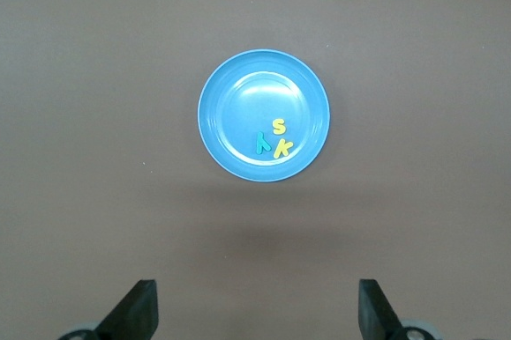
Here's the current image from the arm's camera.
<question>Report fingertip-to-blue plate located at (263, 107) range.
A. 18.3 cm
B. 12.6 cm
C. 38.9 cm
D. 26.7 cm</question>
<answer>C</answer>
